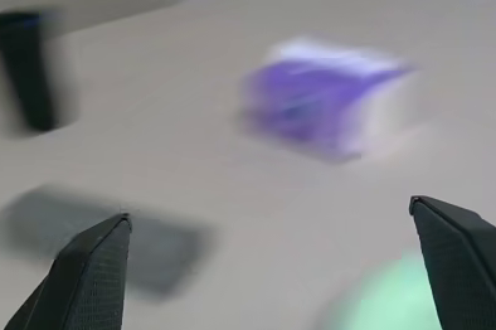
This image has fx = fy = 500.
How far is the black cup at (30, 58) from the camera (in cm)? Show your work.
Physical size ~ 12.9 cm
Edges: (9, 11), (60, 125)
Size in the image = sqrt((60 - 9)**2 + (125 - 11)**2) = 125 px
Depth = focal length * physical size / size in the image = 500 * 12.9 / 125 = 51.6 cm
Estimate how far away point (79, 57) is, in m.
0.767
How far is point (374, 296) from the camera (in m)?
0.280
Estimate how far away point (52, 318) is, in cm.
8.7
